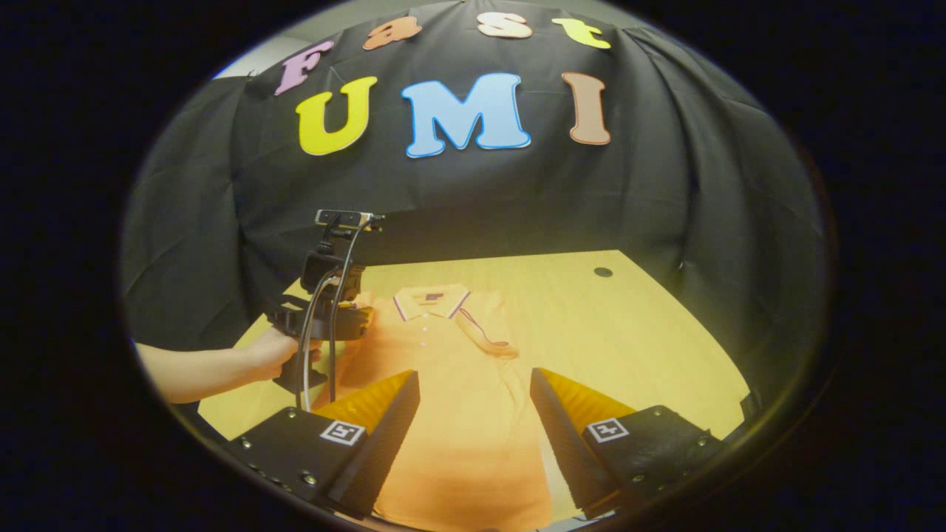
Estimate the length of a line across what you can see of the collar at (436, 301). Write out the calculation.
Physical size ≈ 15.6 cm
Endpoints: (395, 305), (464, 300)
Apparent size = √((464 − 395)² + (305 − 300)²) = 69 px
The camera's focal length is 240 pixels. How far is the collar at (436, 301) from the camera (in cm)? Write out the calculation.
Depth = focal length × physical size / apparent size = 240 × 15.6 / 69 = 54.3 cm
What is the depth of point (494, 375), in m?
0.322
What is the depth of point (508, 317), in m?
0.449
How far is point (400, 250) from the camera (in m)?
0.702
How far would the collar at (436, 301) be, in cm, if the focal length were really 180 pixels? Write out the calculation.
Depth = focal length × physical size / apparent size = 180 × 15.6 / 69 = 40.7 cm
